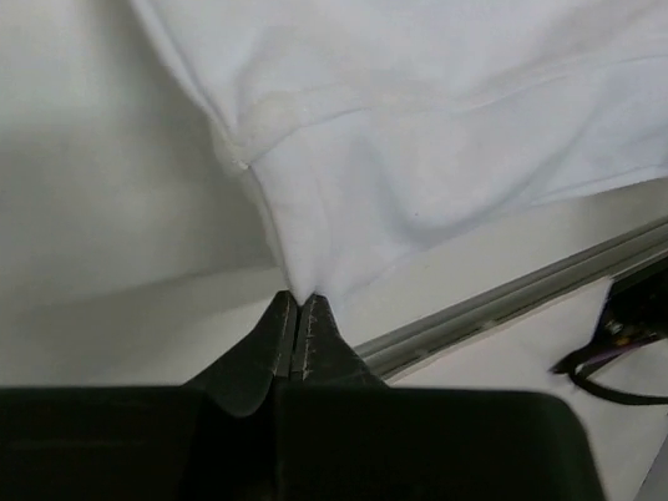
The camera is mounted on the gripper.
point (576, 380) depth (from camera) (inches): 17
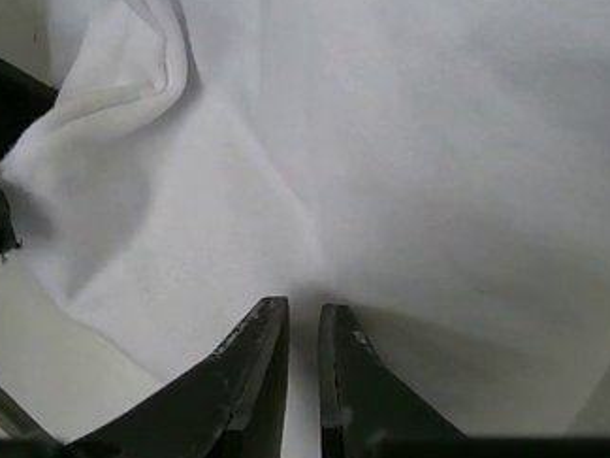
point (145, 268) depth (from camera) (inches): 7
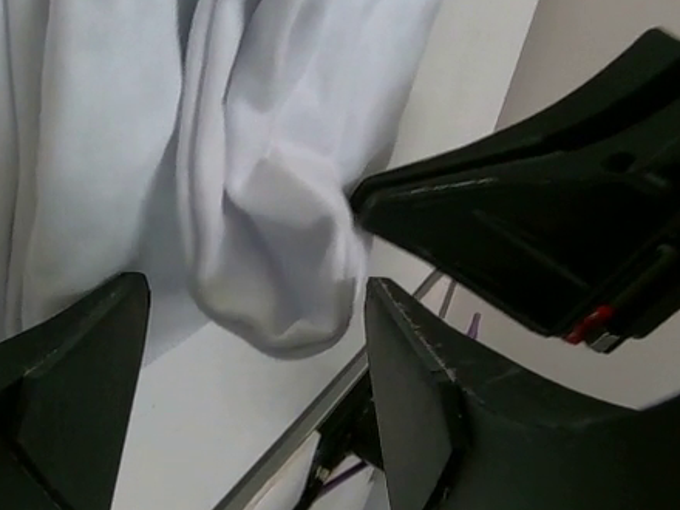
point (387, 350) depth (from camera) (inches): 5
